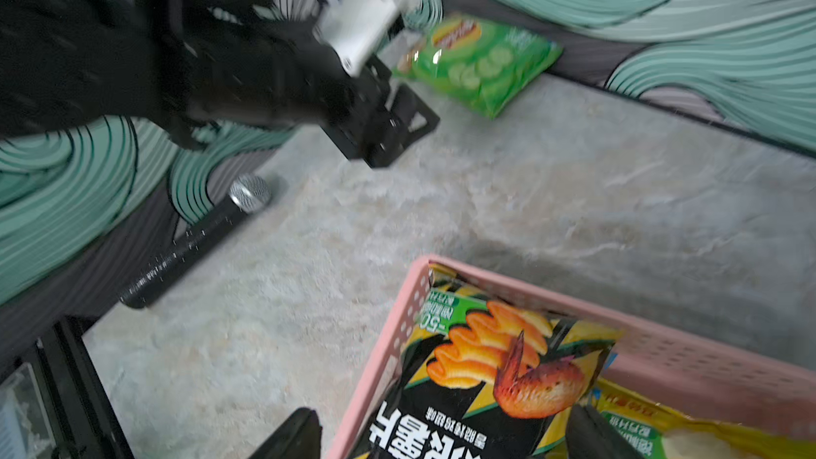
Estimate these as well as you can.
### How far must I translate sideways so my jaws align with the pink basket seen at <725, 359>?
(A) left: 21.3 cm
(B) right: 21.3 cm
(B) right: 21.3 cm

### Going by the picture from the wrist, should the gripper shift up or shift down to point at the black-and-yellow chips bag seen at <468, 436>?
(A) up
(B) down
(B) down

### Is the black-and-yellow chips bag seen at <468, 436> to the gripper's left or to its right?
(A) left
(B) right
(B) right

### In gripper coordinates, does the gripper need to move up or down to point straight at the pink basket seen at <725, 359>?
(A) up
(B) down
(B) down

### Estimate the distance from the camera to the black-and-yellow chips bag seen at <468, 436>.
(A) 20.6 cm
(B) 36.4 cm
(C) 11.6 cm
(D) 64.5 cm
(A) 20.6 cm

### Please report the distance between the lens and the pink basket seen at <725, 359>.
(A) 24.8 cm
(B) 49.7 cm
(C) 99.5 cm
(A) 24.8 cm

